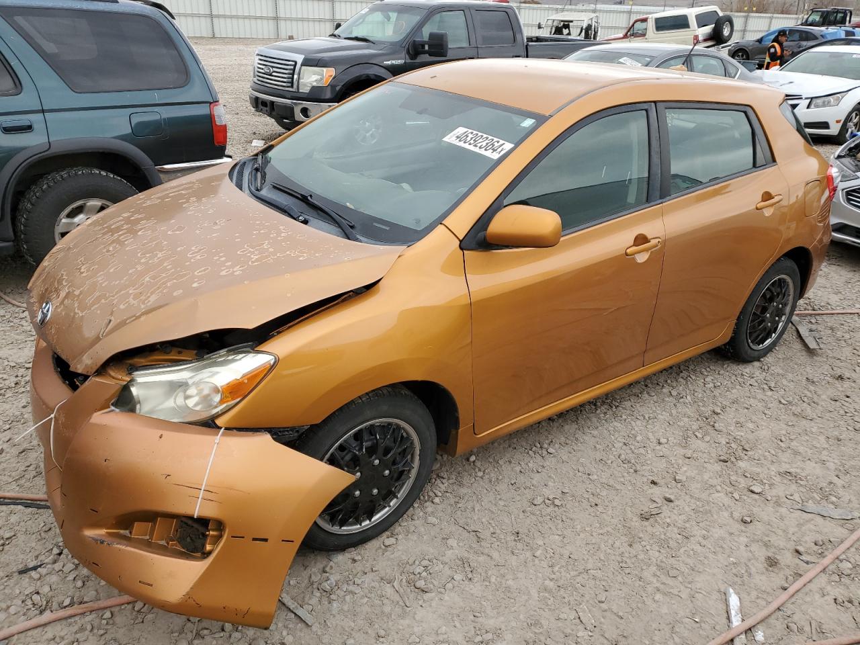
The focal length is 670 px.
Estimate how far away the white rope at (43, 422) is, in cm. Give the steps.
Edges: (15, 442), (66, 400)
True span ≈ 22.2 cm
Span in pixels = √((66 − 15)² + (442 − 400)²) = 66 px
Distance from the camera = focal length × true span ÷ span in pixels = 670 × 22.2 ÷ 66 = 225.4 cm
